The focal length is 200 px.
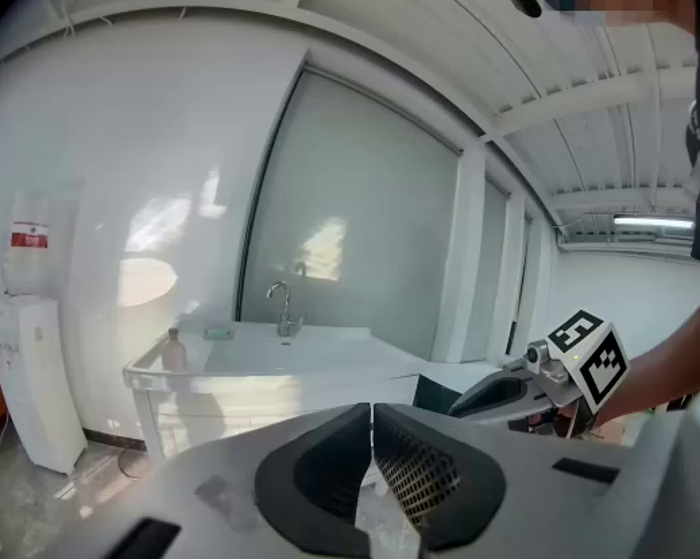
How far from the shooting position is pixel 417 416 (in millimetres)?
76

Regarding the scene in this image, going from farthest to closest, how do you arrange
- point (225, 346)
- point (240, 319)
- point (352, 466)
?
point (240, 319) > point (225, 346) > point (352, 466)

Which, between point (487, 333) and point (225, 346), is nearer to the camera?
point (225, 346)

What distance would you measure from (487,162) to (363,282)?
186.2cm

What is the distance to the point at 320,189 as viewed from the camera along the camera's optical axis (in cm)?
120.0

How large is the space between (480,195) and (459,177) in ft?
0.892

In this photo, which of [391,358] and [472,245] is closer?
[391,358]

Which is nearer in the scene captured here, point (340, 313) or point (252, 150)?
point (252, 150)

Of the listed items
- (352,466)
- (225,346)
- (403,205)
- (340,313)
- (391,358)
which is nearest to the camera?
(352,466)

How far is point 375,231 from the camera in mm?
1363

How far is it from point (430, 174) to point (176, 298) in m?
1.914

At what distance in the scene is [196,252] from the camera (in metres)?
0.820

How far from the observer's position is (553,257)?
246.7cm

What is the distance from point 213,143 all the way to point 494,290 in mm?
2722

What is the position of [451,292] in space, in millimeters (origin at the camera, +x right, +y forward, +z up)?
(856, 1608, -102)

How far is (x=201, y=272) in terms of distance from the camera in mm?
833

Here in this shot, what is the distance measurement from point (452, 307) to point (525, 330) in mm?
1758

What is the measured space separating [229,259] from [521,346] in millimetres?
3387

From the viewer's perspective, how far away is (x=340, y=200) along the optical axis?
4.118ft

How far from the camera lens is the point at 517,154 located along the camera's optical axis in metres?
1.563

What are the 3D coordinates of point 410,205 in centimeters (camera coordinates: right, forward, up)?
(45.1, 148.4, 57.1)

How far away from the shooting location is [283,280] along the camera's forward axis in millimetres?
1127

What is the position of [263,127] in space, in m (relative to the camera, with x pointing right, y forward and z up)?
(-0.445, 0.905, 0.787)
